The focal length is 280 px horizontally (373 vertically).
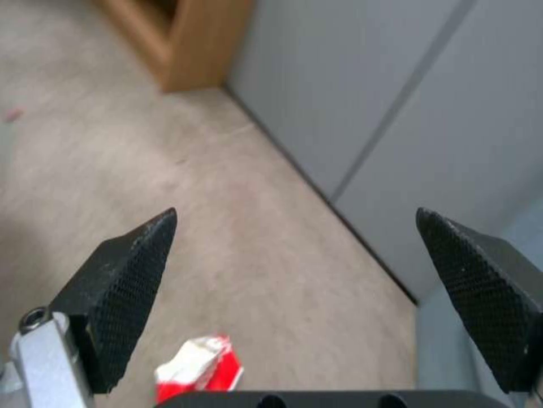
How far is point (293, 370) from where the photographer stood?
55.8cm

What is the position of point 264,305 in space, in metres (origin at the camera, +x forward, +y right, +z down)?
(0.612, -0.014, 0.169)

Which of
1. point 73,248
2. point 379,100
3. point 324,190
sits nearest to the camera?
point 73,248

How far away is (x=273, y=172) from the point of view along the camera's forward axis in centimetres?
97.4

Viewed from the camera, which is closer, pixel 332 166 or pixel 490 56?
pixel 490 56

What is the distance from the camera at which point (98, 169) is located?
0.563m

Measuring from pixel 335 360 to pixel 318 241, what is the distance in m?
0.312

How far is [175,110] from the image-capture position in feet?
2.763

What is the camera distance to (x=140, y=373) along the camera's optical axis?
1.317ft

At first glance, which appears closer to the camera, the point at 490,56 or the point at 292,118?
the point at 490,56

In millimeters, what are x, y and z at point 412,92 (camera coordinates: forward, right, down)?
(845, 436, -256)

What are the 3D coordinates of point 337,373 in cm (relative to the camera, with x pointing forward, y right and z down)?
(62.1, 15.1, 28.8)

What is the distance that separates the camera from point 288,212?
883 mm

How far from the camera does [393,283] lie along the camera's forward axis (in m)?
1.036

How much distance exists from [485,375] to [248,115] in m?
0.927

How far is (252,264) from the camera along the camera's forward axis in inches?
26.10

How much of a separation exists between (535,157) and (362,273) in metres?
0.534

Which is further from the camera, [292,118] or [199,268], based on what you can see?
[292,118]

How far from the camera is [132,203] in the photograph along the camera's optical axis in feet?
1.851

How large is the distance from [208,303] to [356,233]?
701 mm

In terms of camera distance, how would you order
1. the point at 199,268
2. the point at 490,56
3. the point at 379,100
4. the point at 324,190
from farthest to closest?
1. the point at 324,190
2. the point at 379,100
3. the point at 490,56
4. the point at 199,268

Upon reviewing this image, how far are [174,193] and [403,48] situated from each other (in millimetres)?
728

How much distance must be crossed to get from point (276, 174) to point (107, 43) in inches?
23.78
